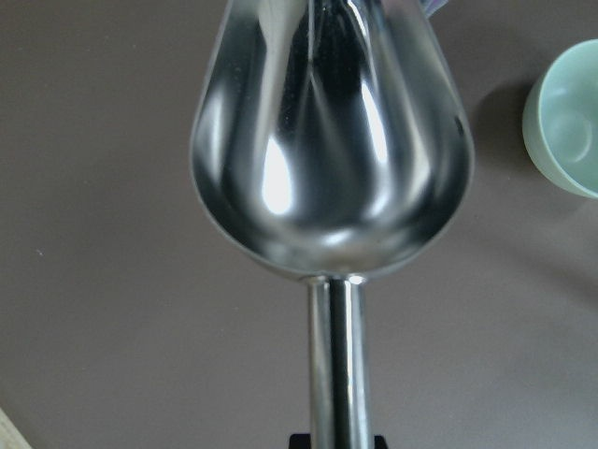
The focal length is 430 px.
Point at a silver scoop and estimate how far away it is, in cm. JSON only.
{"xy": [333, 149], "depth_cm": 12.8}
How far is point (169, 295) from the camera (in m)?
0.349
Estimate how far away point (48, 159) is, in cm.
34.5
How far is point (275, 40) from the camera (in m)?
0.127
